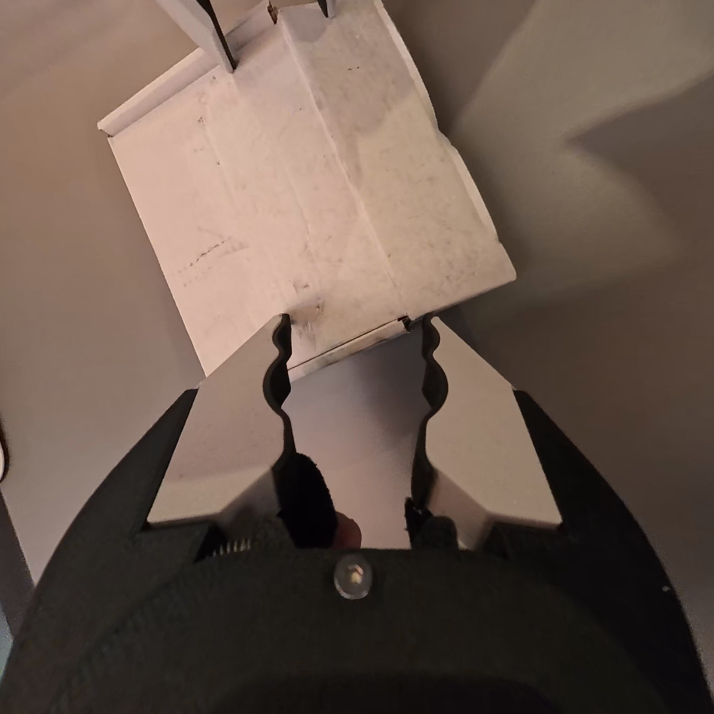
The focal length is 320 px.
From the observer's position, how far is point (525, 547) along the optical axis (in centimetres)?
5.7

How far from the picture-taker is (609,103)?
0.517 feet

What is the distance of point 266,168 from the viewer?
147mm

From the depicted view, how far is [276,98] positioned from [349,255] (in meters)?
0.079

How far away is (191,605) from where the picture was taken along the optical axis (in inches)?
1.84

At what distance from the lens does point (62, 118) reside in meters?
0.230

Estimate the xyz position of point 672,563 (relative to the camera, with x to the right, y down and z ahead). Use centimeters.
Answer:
(16.3, 10.6, 17.0)

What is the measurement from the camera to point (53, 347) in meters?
0.250

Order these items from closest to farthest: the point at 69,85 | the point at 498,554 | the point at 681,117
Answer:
the point at 498,554 < the point at 681,117 < the point at 69,85

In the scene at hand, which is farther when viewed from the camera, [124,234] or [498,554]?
[124,234]

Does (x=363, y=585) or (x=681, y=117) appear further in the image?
(x=681, y=117)

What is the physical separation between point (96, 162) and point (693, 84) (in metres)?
0.351

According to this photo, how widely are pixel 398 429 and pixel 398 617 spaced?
152mm

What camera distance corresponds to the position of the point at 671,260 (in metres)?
0.158

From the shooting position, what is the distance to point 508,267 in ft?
0.453

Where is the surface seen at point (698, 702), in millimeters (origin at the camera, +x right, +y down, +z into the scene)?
(43, 44, 42)

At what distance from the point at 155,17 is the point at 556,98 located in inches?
10.00

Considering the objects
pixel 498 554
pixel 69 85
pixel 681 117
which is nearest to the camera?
pixel 498 554

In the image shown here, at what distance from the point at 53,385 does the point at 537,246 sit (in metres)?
0.351

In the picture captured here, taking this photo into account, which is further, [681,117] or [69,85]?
[69,85]

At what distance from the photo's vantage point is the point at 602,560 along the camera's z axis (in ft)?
0.181

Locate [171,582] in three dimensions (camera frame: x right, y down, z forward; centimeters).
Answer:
(-2.8, 3.4, 5.0)

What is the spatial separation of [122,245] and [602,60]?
0.994ft
